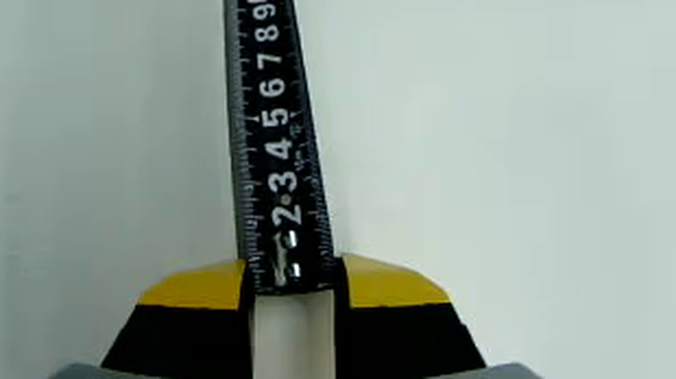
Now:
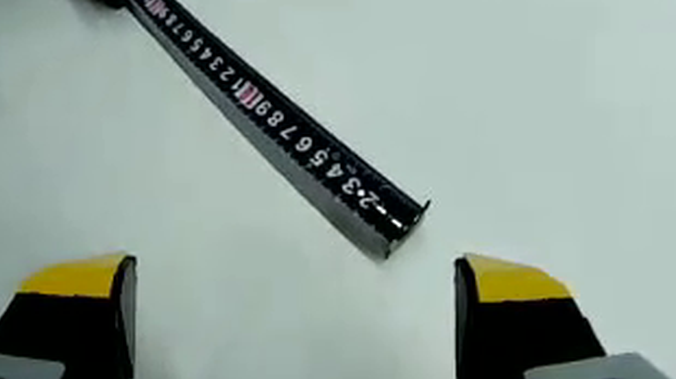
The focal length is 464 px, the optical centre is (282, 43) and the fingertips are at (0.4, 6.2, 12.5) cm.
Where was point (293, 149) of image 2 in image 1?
[255, 85]
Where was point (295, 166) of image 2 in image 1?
[240, 107]
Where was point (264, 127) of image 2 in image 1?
[247, 35]
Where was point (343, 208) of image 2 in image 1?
[249, 203]
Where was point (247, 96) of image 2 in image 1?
out of view
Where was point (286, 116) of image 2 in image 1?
[280, 39]
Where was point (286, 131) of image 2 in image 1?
[266, 57]
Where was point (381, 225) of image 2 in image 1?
[273, 260]
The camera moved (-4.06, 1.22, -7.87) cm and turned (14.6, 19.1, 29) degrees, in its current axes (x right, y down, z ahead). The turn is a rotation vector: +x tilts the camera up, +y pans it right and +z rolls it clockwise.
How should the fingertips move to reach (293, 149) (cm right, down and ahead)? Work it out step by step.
Same point in image 1: (255, 85)
Lens distortion: small
Without the rotation = (255, 85) rotated by (-14.6, -19.1, -29) degrees = (150, 264)
Shift in x = 150 − 293 = -143 px
Pixels from centre = 150 − 282 = -132 px
Depth = (focal length × move right − pixels from centre × move ahead) / shift = (464 × (-4.06) − (-132) × (-7.87)) / (-143) = (-1883.84 − 1038.84) / (-143) = -2922.68 / (-143) = 20.4 cm
Right of the camera = (x − centre x) × depth / focal length = (293 − 282) × 20.4 / 464 = 0.5 cm
Down from the camera = (y − centre y) × depth / focal length = (149 − 43) × 20.4 / 464 = 4.7 cm
From the fingertips = (right, down, depth) − fingertips = (0.5, 4.7, 20.4) − (0.4, 6.2, 12.5) = (0.1, -1.5, 7.9) cm
Would the fingertips close on that exact spot? no
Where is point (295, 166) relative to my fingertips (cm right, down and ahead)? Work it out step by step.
Same point in image 1: (240, 107)
Lens distortion: small
Without the rotation = (240, 107) rotated by (-14.6, -19.1, -29) degrees = (146, 299)
Shift in x = 146 − 295 = -149 px
Pixels from centre = 146 − 282 = -136 px
Depth = (focal length × move right − pixels from centre × move ahead) / shift = (464 × (-4.06) − (-136) × (-7.87)) / (-149) = (-1883.84 − 1070.32) / (-149) = -2954.16 / (-149) = 19.8 cm
Right of the camera ≈ 0.5 cm
Down from the camera ≈ 5.4 cm
From the fingertips = (right, down, depth) − fingertips = (0.5, 5.4, 19.8) − (0.4, 6.2, 12.5) = (0.1, -0.8, 7.3) cm
Would the fingertips close on that exact spot? no
